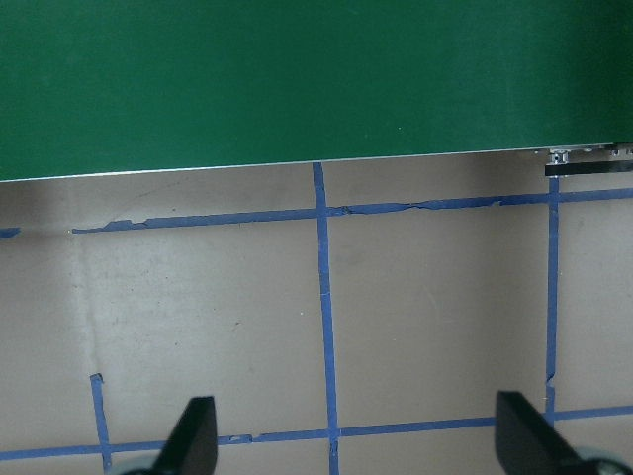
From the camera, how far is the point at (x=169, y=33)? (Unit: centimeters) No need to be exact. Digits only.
37
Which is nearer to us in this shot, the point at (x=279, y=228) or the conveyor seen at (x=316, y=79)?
conveyor seen at (x=316, y=79)
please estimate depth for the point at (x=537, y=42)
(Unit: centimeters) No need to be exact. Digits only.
38
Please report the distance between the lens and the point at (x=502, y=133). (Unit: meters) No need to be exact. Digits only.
0.39
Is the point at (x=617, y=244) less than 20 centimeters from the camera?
No.
